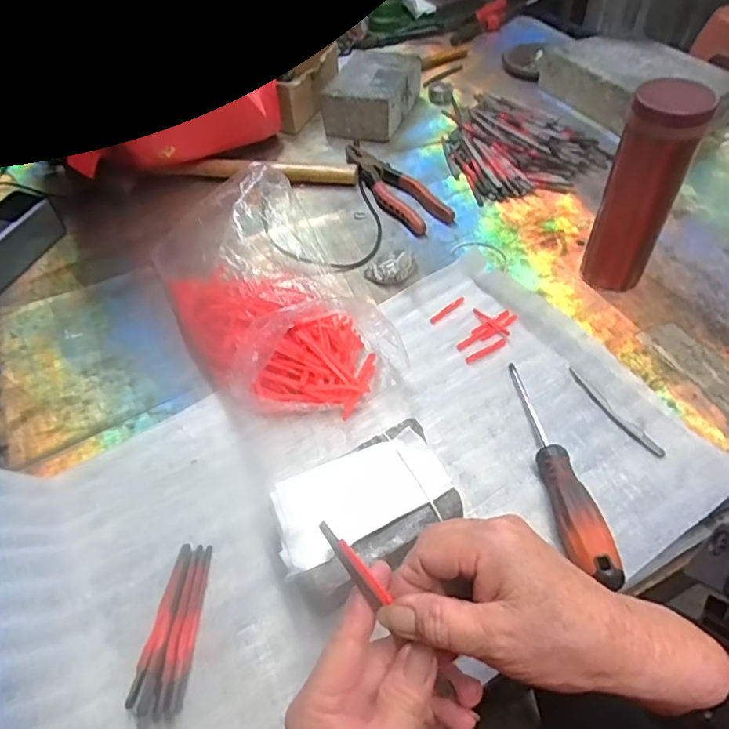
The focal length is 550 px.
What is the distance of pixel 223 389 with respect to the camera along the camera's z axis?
48.7 cm

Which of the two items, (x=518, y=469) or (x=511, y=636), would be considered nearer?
(x=511, y=636)

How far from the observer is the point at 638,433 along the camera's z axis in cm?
44.8

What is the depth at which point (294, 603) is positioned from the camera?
380 millimetres

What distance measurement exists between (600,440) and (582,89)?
0.591m

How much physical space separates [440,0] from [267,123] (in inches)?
21.62

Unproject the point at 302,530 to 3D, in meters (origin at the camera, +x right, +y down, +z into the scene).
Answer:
(-0.040, 0.108, 0.359)

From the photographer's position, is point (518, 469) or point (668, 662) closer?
point (668, 662)

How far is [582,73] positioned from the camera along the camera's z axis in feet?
2.573

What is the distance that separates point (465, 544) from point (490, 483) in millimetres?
189

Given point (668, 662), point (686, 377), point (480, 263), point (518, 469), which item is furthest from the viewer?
point (480, 263)

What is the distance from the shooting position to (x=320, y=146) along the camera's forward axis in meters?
0.773

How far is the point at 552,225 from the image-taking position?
0.633m

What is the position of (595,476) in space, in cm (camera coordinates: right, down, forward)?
(17.9, 8.7, 42.7)

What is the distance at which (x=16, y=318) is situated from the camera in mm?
571

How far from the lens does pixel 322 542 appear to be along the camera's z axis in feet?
1.179

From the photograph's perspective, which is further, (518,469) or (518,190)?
(518,190)

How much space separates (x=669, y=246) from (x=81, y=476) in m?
0.621

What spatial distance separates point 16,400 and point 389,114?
570mm

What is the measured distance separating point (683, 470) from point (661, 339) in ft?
0.474

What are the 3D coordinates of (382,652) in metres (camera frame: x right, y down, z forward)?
(0.009, 0.141, 0.269)

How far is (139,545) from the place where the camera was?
412 millimetres

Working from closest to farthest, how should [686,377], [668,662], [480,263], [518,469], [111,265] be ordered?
[668,662] < [518,469] < [686,377] < [480,263] < [111,265]
